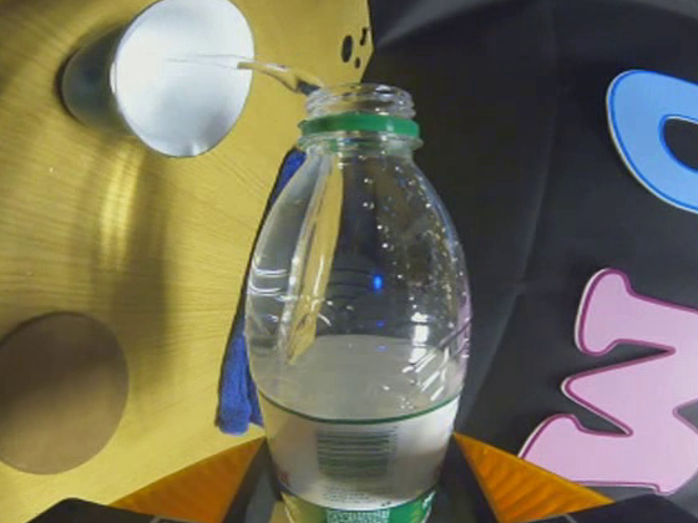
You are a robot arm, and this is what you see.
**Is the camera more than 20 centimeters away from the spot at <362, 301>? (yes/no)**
No.

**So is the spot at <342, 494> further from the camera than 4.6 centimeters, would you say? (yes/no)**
Yes.

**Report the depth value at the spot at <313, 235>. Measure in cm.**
10.0

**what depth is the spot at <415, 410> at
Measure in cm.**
9.9

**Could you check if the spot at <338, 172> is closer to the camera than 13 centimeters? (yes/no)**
Yes.

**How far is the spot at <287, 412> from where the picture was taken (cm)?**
10.2

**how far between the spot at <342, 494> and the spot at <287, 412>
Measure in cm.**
3.6

